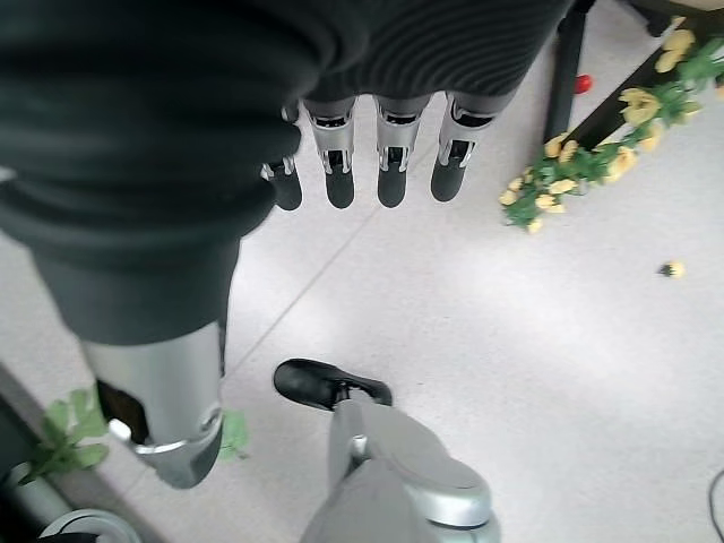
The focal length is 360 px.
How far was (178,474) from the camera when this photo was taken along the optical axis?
0.084 m

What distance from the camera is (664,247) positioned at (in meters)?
0.661

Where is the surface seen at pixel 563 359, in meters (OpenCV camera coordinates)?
(0.383, 0.122, 0.628)

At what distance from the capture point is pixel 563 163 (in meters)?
0.566

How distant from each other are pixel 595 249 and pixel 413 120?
2.208 ft

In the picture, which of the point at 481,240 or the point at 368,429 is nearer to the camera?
the point at 368,429

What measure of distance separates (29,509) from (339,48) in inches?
30.59

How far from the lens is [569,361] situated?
62.8 centimetres

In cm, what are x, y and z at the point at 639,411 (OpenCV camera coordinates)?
(50.8, 21.0, 61.6)

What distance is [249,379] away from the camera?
0.616 meters

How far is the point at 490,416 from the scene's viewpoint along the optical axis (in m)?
0.613

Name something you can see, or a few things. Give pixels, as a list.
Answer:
- yellow flower garland [577,165]

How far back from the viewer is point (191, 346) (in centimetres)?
6.7

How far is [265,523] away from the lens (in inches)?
22.82

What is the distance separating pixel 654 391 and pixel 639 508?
0.196 metres

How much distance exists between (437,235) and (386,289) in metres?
0.139

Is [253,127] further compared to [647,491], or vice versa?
[647,491]
